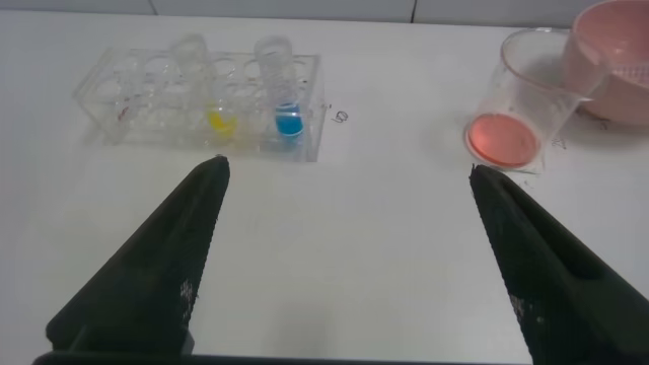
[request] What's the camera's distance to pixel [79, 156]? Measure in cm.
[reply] Maybe 38.4 cm.
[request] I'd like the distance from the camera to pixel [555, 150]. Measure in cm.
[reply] 34.0 cm or so.
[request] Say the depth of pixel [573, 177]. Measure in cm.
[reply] 32.2 cm.
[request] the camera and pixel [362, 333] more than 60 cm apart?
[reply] nope
